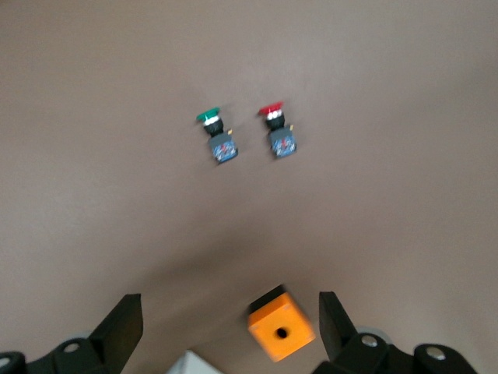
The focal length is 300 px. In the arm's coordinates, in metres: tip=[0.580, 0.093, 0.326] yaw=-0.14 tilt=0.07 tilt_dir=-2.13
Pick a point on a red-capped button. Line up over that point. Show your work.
Red-capped button: at (274, 107)
Going straight down, the gripper lands at: (247, 189)
Offset right in the picture ≈ 0.043 m
Offset up in the picture ≈ 0.126 m
Picture right, in the arm's axes = (cos(yaw), sin(yaw)) = (cos(-0.14), sin(-0.14)) = (0.990, -0.140)
Picture up, in the arm's axes = (-sin(yaw), cos(yaw)) = (0.140, 0.990)
Move = offset right × picture right + offset up × picture up = 0.043 × (0.990, -0.140) + 0.126 × (0.140, 0.990) = (0.060, 0.119) m
Goal = tip + move = (0.580, 0.093) + (0.060, 0.119) = (0.640, 0.212) m
Length of the move = √(0.060² + 0.119²) = 0.133 m
Already lined up (within 0.02 m)? 0.133 ≥ 0.02, so no
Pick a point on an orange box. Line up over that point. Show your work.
Orange box: at (281, 327)
Going straight down, the gripper lands at: (247, 189)
Offset right in the picture ≈ 0.051 m
Offset up in the picture ≈ -0.210 m
Picture right, in the arm's axes = (cos(yaw), sin(yaw)) = (cos(-0.14), sin(-0.14)) = (0.990, -0.140)
Picture up, in the arm's axes = (-sin(yaw), cos(yaw)) = (0.140, 0.990)
Move = offset right × picture right + offset up × picture up = 0.051 × (0.990, -0.140) + (-0.210) × (0.140, 0.990) = (0.021, -0.215) m
Goal = tip + move = (0.580, 0.093) + (0.021, -0.215) = (0.601, -0.122) m
Length of the move = √(0.021² + (-0.215)²) = 0.216 m
Already lined up (within 0.02 m)? 0.216 ≥ 0.02, so no
